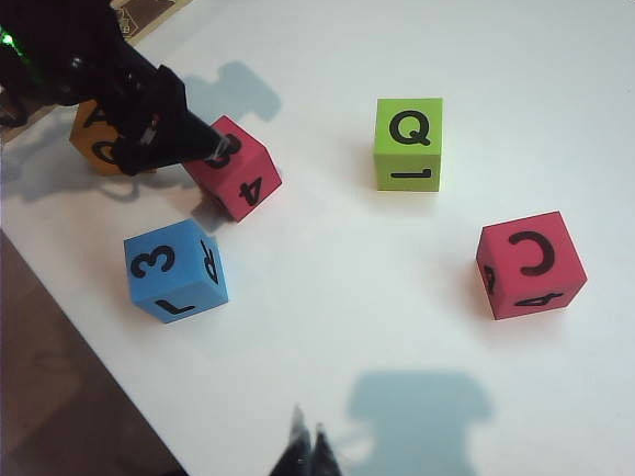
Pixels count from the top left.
If the robot visits the red block at 532,273 first and then the blue cube at 173,265, which way does it travel between them, left or right? Return JSON.
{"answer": "left"}
Viewed in portrait after a clockwise quarter-turn, does the red block at 532,273 lie toward the top or bottom? Return JSON.
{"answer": "bottom"}
From the camera's view, which side of the lime-green cube at 408,123 should you push, right or left, to slide it toward the blue cube at 173,265? Return JSON.
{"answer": "right"}
